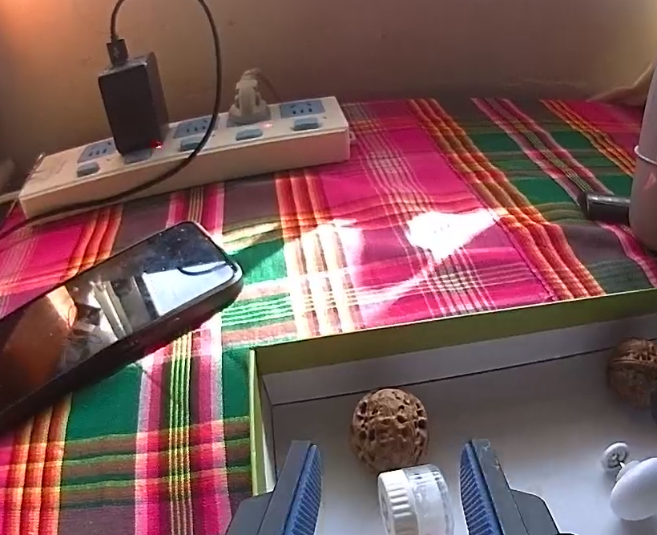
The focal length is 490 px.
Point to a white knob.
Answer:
(639, 487)

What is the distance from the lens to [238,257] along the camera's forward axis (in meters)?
0.272

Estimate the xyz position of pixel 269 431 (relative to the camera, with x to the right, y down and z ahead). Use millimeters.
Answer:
(-22, 59, 173)

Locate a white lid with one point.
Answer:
[415,505]

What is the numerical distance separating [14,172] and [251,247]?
0.371 m

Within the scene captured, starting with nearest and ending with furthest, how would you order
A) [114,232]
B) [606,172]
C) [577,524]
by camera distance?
[577,524] < [114,232] < [606,172]

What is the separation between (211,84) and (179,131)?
0.388 ft

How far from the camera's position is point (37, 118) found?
44.5 centimetres

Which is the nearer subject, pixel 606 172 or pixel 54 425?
pixel 54 425

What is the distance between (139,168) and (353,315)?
0.659 ft

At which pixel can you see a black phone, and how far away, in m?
[101,321], 0.226 m

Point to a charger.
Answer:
(134, 105)

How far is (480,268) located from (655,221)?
10.8 cm

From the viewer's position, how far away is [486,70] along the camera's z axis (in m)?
0.465

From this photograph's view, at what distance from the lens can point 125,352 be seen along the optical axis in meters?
0.217

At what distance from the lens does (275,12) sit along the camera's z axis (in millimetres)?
423

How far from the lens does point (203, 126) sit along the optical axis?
14.43 inches

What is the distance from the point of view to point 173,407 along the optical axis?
0.196m

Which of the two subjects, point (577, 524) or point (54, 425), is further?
point (54, 425)

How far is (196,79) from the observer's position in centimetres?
45.1

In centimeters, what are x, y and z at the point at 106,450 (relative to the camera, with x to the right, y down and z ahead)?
(-9.4, 7.2, 18.1)
